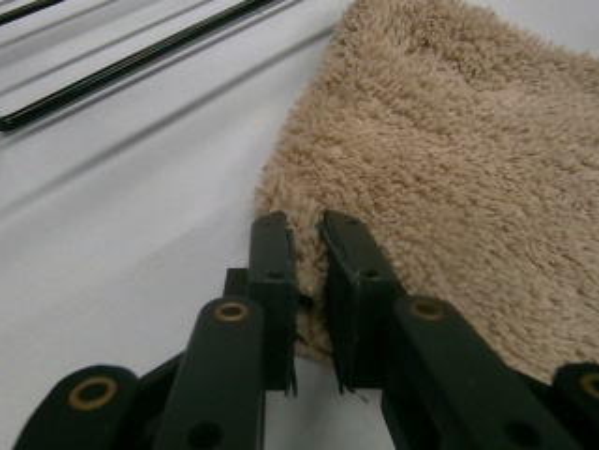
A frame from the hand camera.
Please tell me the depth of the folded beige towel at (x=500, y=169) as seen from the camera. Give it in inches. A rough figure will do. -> The depth is 4 inches.
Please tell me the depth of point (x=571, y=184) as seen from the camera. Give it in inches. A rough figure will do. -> The depth is 4 inches.
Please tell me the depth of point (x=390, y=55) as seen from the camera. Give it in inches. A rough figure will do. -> The depth is 5 inches.
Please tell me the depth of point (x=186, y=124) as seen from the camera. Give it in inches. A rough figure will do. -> The depth is 5 inches.
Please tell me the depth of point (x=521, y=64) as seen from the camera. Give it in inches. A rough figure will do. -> The depth is 5 inches.
